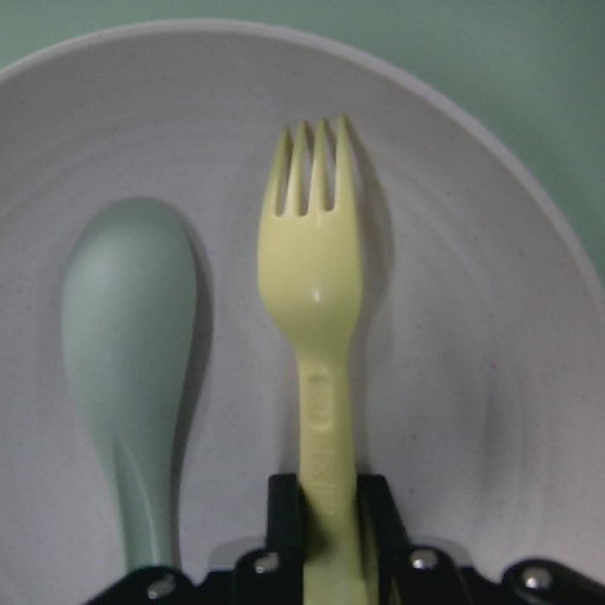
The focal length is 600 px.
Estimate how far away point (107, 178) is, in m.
0.150
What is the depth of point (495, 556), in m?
0.145
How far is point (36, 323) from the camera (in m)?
0.158
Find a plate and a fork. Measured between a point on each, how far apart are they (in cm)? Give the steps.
Plate: at (499, 422), depth: about 14.6 cm
Fork: at (310, 277), depth: about 14.3 cm
Gap in the image plane: about 5.8 cm
Depth gap = 14.6 - 14.3 = 0.3 cm
Straight-line distance = sqrt(gap in the image plane^2 + depth gap^2) = sqrt(5.8^2 + 0.3^2) = 5.8 cm
